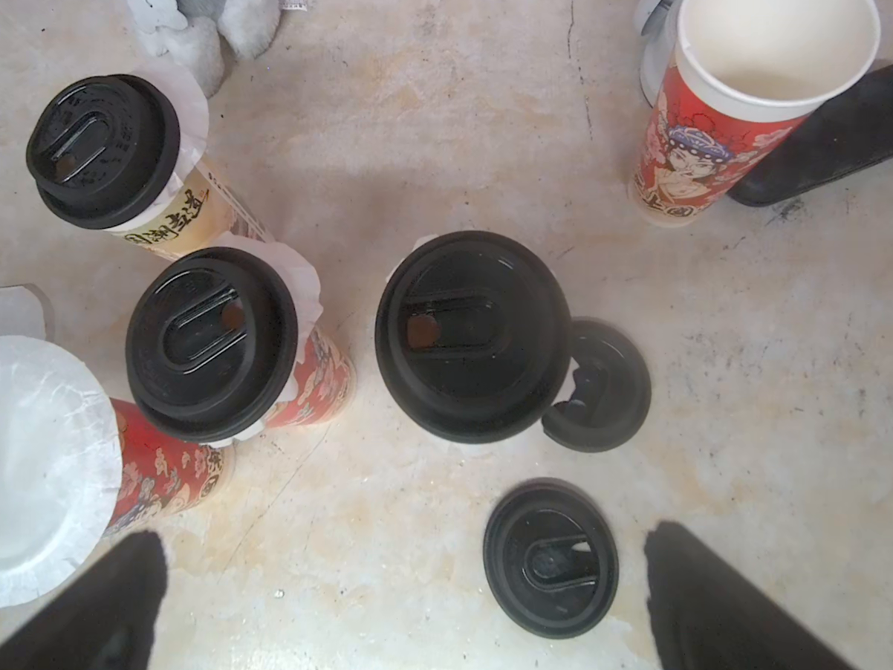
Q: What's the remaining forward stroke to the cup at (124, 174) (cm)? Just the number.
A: 20.6
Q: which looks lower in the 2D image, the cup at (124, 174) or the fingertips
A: the fingertips
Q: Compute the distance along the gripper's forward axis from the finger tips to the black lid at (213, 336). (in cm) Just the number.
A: 13.9
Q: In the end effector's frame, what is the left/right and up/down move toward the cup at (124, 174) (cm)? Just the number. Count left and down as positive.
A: +15.4, -1.7
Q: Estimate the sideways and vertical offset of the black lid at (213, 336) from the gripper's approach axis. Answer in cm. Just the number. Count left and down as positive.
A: +9.0, +3.8
